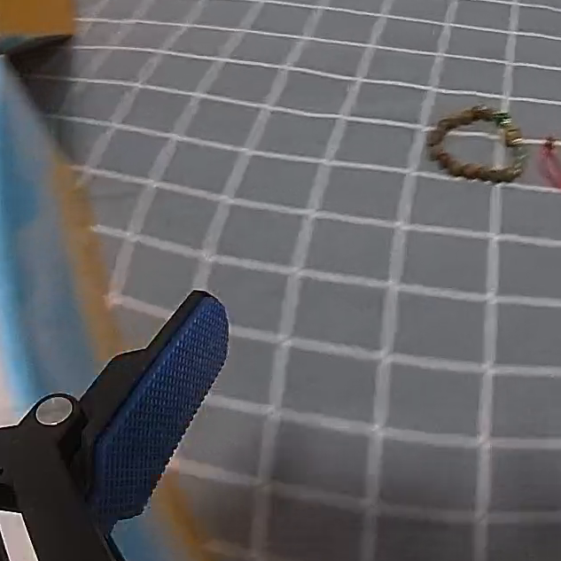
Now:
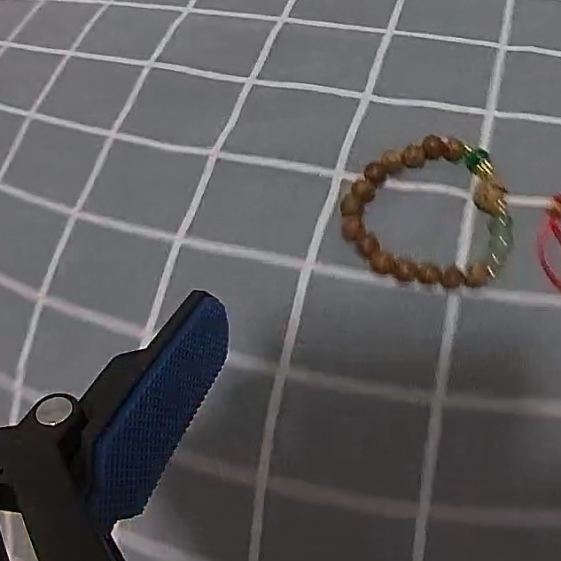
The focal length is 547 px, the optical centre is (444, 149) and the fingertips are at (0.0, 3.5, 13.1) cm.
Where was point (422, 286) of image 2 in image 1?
[479, 181]
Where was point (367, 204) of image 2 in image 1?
[442, 141]
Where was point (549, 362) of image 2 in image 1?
[554, 220]
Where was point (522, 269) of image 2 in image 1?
[532, 174]
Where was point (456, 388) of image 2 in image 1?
[503, 232]
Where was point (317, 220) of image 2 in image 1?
[413, 150]
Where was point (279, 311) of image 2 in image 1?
[395, 197]
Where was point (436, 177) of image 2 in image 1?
[479, 129]
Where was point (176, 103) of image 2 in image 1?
[311, 90]
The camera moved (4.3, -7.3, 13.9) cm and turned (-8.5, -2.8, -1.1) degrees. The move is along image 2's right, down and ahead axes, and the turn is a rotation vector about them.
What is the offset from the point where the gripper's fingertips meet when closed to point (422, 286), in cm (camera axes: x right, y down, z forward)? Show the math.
Same point in image 1: (479, 181)
Lens distortion: small
Corrected for the turn = (479, 181) rotated by (8.5, 2.8, 1.1) degrees = (506, 101)
Shift in y = 101 − 286 = -185 px
Pixels from centre = 101 − 149 = -48 px
Depth = (focal length × move down − pixels from centre × move ahead) ÷ shift = (547 × (-7.3) − (-48) × 13.9) ÷ (-185) = (-3993.1 − (-667.2)) ÷ (-185) = -3325.9 ÷ (-185) = 18.0 cm
Right of the camera = (x − centre x) × depth ÷ focal length = (422 − 444) × 18.0 ÷ 547 = -0.7 cm
Down from the camera = (y − centre y) × depth ÷ focal length = (286 − 149) × 18.0 ÷ 547 = 4.5 cm
From the fingertips = (right, down, depth) − fingertips = (-0.7, 4.5, 18.0) − (0.0, 3.5, 13.1) = (-0.7, 1.0, 4.9) cm
Would closing now pinch that exact spot? no
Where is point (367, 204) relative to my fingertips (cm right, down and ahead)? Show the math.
Same point in image 1: (442, 141)
Lens distortion: small
Corrected for the turn = (442, 141) rotated by (8.5, 2.8, 1.1) degrees = (470, 59)
Shift in y = 59 − 204 = -145 px
Pixels from centre = 59 − 149 = -90 px
Depth = (focal length × move down − pixels from centre × move ahead) ÷ shift = (547 × (-7.3) − (-90) × 13.9) ÷ (-145) = (-3993.1 − (-1251)) ÷ (-145) = -2742.1 ÷ (-145) = 18.9 cm
Right of the camera = (x − centre x) × depth ÷ focal length = (367 − 444) × 18.9 ÷ 547 = -2.7 cm
Down from the camera = (y − centre y) × depth ÷ focal length = (204 − 149) × 18.9 ÷ 547 = 1.9 cm
From the fingertips = (right, down, depth) − fingertips = (-2.7, 1.9, 18.9) − (0.0, 3.5, 13.1) = (-2.7, -1.6, 5.8) cm
Would closing now pinch that exact spot? no
